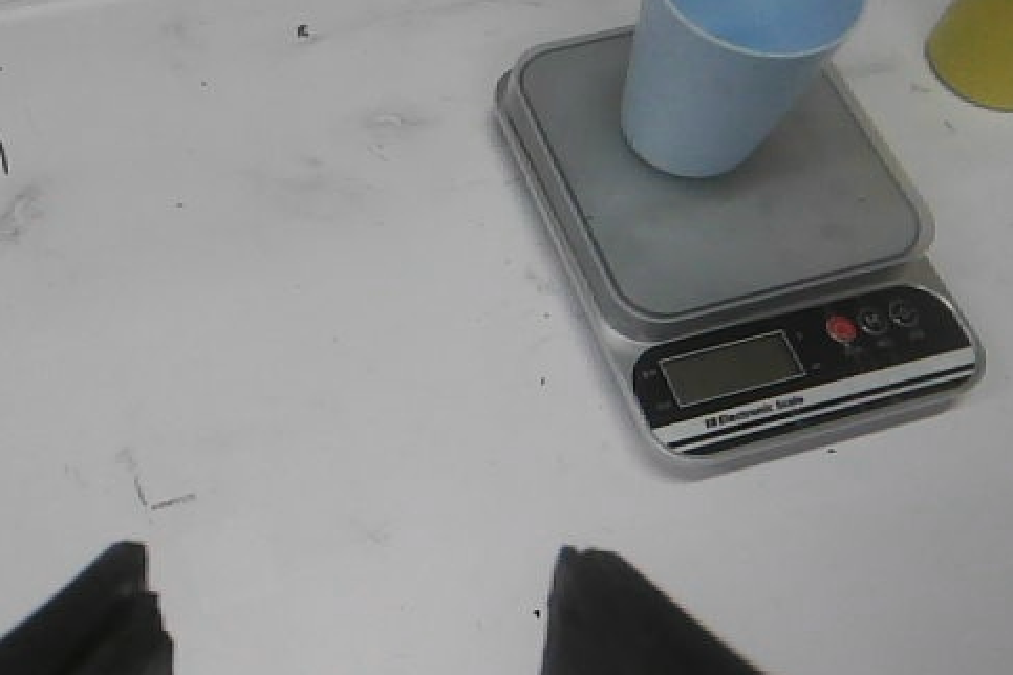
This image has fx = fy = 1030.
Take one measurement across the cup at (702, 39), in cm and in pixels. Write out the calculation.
Actual size ≈ 6.4 cm
Edge pixels: (638, 24), (820, 68)
Apparent size = √((820 − 638)² + (68 − 24)²) = 187 px
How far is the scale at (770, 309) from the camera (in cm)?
44.2
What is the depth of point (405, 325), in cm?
43.1
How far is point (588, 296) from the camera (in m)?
0.417
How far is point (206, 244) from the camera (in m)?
0.445
